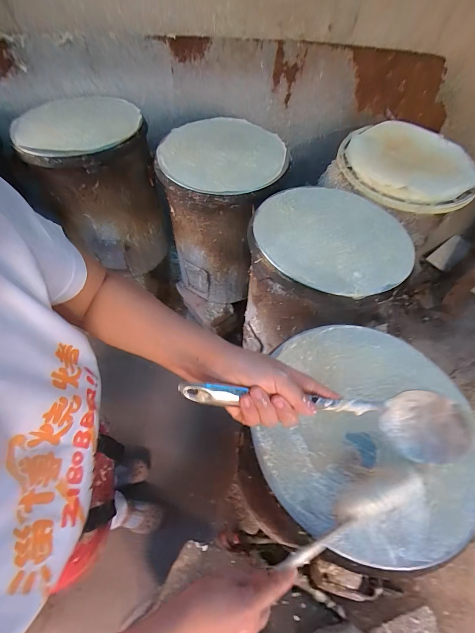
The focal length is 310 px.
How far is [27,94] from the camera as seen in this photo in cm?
120.2

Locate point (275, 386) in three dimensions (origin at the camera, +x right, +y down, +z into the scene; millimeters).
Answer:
(39, 72, 318)

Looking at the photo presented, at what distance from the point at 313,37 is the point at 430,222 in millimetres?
731

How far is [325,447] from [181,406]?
0.851m

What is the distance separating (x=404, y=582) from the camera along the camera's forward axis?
1.053 meters

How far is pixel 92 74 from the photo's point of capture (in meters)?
1.205

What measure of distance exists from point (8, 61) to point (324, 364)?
1.567 meters

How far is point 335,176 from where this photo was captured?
919mm

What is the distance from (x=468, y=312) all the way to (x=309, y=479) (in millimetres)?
1721

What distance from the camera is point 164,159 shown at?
2.983 ft

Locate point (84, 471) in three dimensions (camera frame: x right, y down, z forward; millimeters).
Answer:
(-151, 153, 309)

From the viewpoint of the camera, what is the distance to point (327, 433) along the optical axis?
1.603 ft

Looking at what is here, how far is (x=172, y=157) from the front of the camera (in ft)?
2.961

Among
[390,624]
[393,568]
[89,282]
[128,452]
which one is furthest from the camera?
[128,452]

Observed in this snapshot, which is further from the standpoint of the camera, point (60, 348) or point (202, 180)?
point (202, 180)

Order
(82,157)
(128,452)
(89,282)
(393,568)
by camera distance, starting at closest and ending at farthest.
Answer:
1. (89,282)
2. (393,568)
3. (82,157)
4. (128,452)

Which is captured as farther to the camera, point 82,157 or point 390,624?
point 82,157

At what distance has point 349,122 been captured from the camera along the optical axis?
1.173 metres

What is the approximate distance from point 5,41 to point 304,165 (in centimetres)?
119.5

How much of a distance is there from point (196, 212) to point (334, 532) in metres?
0.794

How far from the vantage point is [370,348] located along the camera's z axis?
59.2 cm

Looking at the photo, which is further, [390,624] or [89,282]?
[390,624]

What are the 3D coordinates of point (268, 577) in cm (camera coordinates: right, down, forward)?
(3.6, 30.2, 36.1)
